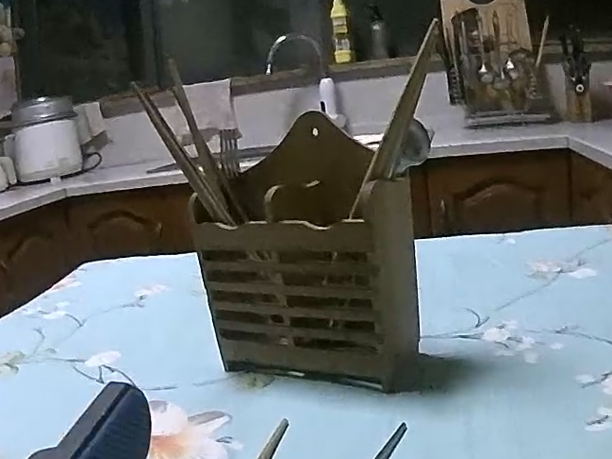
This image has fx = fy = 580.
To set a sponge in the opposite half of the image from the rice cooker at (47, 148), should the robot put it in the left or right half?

right

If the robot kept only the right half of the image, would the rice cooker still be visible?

no

